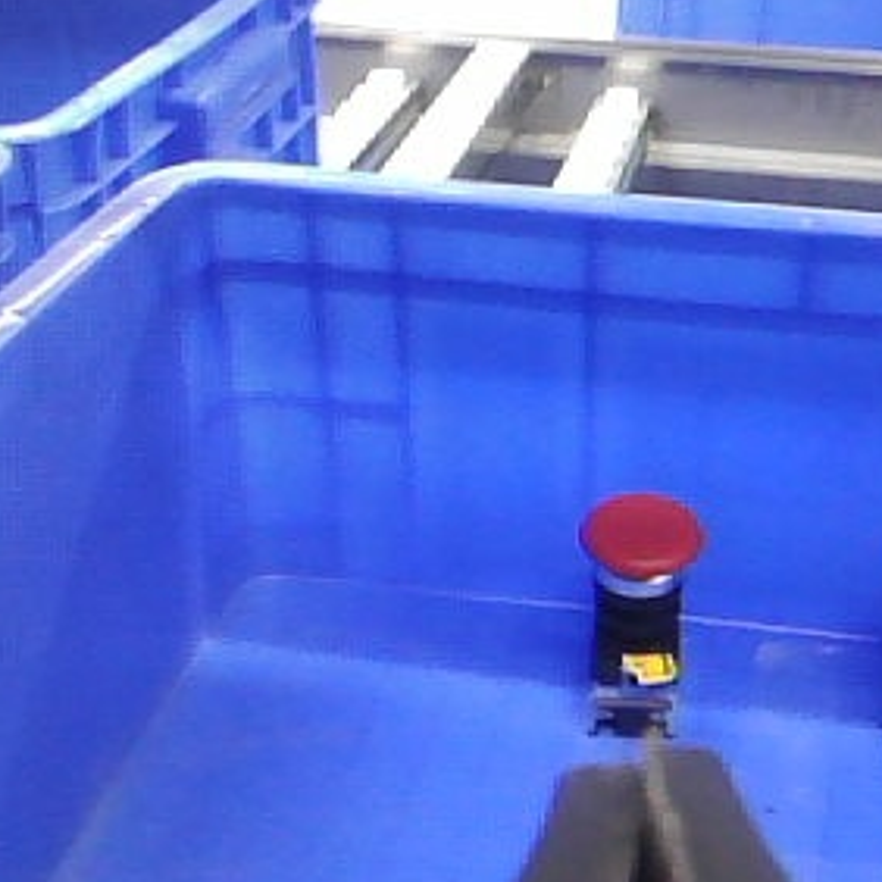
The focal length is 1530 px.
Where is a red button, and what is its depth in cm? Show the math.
Position in the image: (645, 536)
Opposite edges: (580, 536), (705, 536)
Apparent size = 705 − 580 = 125 px
True size ≈ 3.9 cm
Depth = focal length × true size ÷ apparent size = 1530 × 3.9 ÷ 125 = 47.7 cm
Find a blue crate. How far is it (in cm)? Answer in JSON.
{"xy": [98, 745], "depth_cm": 46.4}
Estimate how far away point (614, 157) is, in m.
0.993
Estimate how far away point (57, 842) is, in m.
0.443
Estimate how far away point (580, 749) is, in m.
0.494
